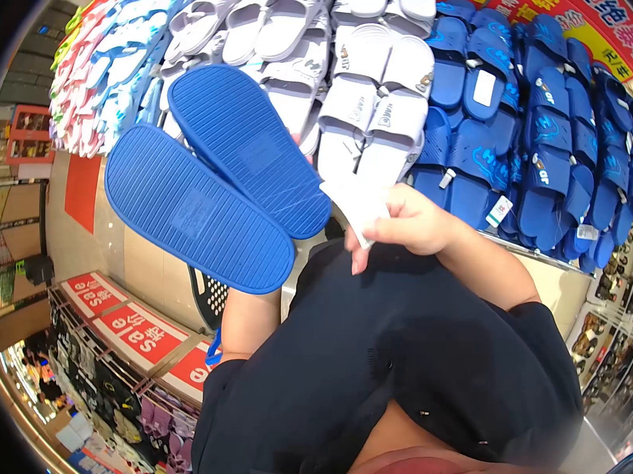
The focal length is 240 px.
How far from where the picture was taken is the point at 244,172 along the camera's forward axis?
24.4 cm

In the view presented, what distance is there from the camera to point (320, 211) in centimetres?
28.9

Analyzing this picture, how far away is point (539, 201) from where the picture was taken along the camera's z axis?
1.263 ft

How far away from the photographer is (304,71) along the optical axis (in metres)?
0.379

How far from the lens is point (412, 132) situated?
1.288 feet

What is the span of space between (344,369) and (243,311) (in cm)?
19.3

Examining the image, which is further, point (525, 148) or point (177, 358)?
point (177, 358)

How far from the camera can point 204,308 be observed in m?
0.923

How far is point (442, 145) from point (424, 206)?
0.334 metres

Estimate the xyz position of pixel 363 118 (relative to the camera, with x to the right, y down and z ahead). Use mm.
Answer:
(85, -225, 416)

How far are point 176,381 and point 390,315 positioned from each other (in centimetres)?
148.4

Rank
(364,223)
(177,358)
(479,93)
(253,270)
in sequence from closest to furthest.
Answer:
(364,223), (253,270), (479,93), (177,358)

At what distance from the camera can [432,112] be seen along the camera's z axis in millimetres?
454

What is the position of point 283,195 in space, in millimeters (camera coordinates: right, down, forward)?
(-37, -46, 268)

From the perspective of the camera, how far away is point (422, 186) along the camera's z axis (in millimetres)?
535

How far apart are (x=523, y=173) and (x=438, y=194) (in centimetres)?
25.1

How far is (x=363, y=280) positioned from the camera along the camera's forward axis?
30.3 centimetres

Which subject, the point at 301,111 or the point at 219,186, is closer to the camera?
the point at 219,186

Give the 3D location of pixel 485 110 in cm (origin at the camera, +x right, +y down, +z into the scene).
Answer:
(36.7, -28.5, 38.9)

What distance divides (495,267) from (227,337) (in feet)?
1.323

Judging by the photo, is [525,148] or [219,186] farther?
[525,148]

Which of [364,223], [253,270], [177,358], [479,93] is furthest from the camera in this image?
[177,358]

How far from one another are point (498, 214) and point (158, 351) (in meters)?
1.859
